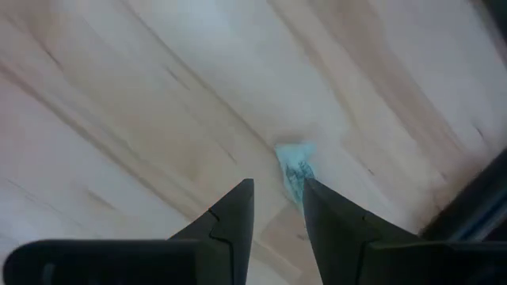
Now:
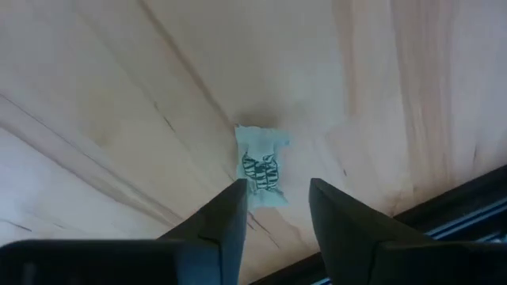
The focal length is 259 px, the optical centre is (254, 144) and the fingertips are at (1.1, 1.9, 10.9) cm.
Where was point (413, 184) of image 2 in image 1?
[440, 173]
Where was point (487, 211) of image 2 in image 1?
out of view
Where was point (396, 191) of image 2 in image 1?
[426, 181]
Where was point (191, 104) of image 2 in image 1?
[241, 136]
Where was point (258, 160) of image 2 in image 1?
[297, 169]
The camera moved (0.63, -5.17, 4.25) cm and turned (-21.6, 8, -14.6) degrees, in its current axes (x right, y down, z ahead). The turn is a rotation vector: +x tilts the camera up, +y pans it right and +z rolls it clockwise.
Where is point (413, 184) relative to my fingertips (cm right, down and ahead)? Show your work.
Same point in image 1: (440, 173)
Lens distortion: small
Without the rotation = (440, 173) rotated by (21.6, -8, 14.6) degrees = (390, 115)
Parallax in y = 115 - 184 = -69 px
Pixels from centre = 115 - 144 = -29 px
Depth = (focal length × move down - pixels from centre × move ahead) / parallax = (259 × (-5.17) - (-29) × 4.25) / (-69) = (-1339.03 - (-123.25)) / (-69) = -1215.78 / (-69) = 17.6 cm
Right of the camera = (x - centre x) × depth / focal length = (413 - 254) × 17.6 / 259 = 10.8 cm
Down from the camera = (y - centre y) × depth / focal length = (184 - 144) × 17.6 / 259 = 2.7 cm
From the fingertips = (right, down, depth) - fingertips = (10.8, 2.7, 17.6) - (1.1, 1.9, 10.9) = (9.7, 0.8, 6.7) cm
Between the fingers? no
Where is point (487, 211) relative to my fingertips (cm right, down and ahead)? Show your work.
Same point in image 1: out of view, so can't triangulate
Depth by eye ≈ 18.1 cm
Right of the camera ≈ 16.5 cm
Down from the camera ≈ 4.7 cm
From the fingertips = (right, down, depth) - fingertips = (16.5, 4.7, 18.1) - (1.1, 1.9, 10.9) = (15.4, 2.8, 7.2) cm
Between the fingers? no
